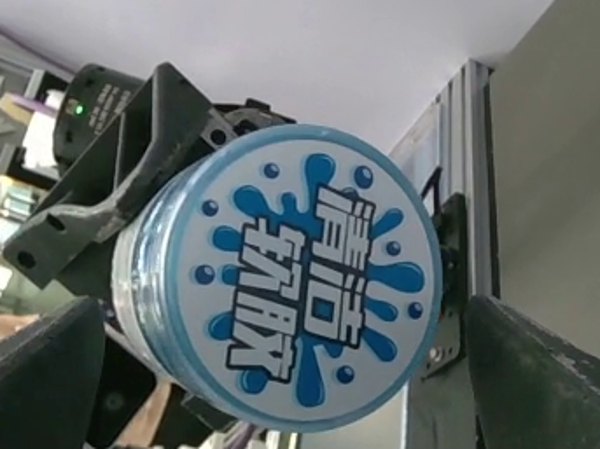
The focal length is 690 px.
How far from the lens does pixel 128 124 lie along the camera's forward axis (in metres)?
0.232

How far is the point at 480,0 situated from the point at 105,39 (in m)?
0.495

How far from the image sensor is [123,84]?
13.48 inches

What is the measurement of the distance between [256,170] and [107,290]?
0.518ft

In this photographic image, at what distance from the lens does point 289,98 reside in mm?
970

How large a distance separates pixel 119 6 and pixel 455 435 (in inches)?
25.94

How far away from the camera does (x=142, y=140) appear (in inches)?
8.94

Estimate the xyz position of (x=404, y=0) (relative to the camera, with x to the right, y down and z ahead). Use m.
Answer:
(0.125, -0.268, 0.814)

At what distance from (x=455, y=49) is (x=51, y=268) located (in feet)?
2.323

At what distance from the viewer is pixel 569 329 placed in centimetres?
51.5

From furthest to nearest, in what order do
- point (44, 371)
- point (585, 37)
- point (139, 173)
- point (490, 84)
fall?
1. point (490, 84)
2. point (585, 37)
3. point (139, 173)
4. point (44, 371)

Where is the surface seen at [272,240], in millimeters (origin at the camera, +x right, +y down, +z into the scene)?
(-6, 3, 141)

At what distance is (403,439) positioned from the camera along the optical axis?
69.7 centimetres

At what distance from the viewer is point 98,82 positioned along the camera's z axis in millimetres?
337

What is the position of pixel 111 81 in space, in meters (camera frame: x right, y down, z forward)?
(-0.094, -0.072, 0.341)

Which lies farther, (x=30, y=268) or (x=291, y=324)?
(x=30, y=268)

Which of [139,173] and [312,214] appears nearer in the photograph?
[312,214]

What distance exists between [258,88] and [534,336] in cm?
88.1

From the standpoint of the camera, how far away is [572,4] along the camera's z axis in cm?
67.1

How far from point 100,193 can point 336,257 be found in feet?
0.435

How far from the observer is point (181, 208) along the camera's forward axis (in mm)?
135

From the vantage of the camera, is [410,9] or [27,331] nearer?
[27,331]

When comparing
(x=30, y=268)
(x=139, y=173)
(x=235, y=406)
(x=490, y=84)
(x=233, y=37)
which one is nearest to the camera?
(x=235, y=406)
